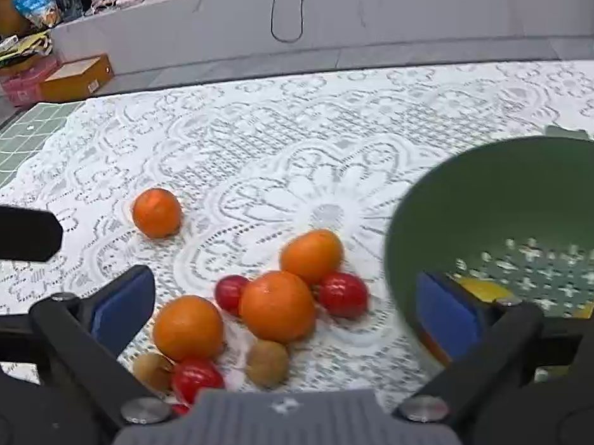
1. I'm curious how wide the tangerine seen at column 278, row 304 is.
A grasp on the tangerine seen at column 278, row 304 requires a jaw opening of about 0.045m.
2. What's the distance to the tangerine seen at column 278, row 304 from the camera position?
The distance between the lens and the tangerine seen at column 278, row 304 is 0.276m.
